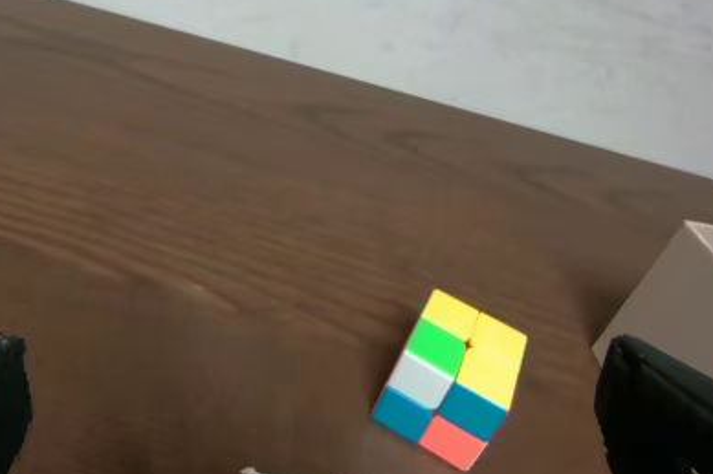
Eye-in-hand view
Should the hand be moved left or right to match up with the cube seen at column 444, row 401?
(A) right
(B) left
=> A
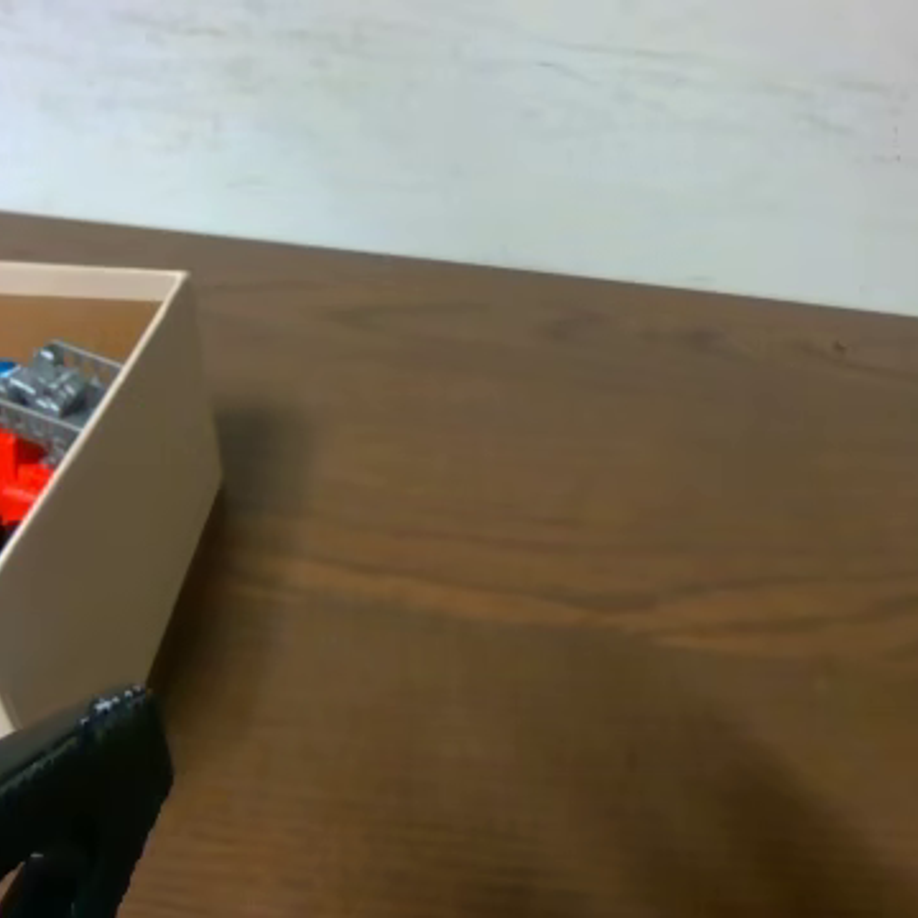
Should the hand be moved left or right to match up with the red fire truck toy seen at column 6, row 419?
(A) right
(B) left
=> B
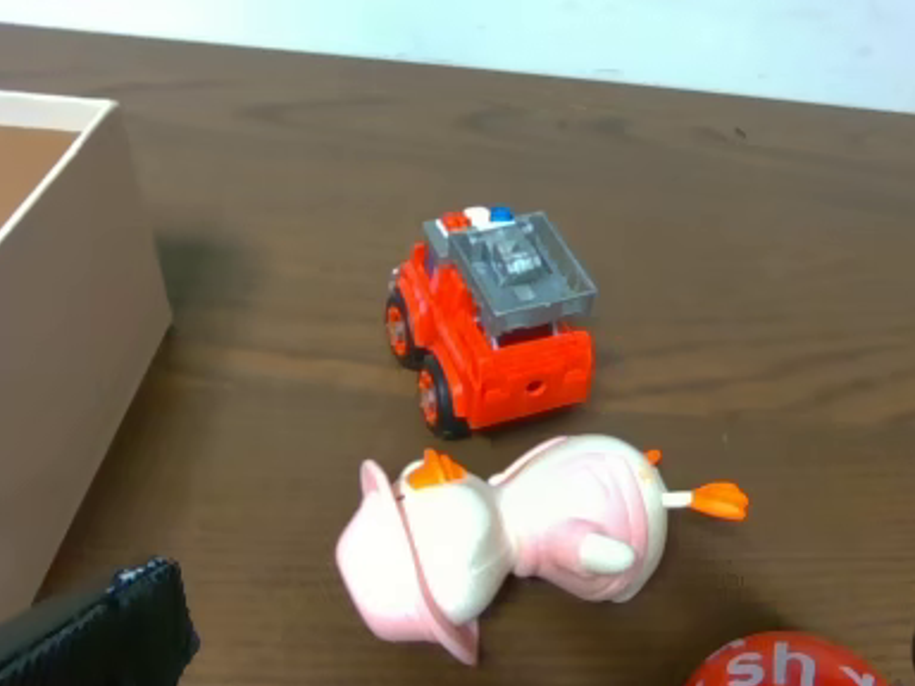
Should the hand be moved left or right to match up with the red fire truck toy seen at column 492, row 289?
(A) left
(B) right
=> A
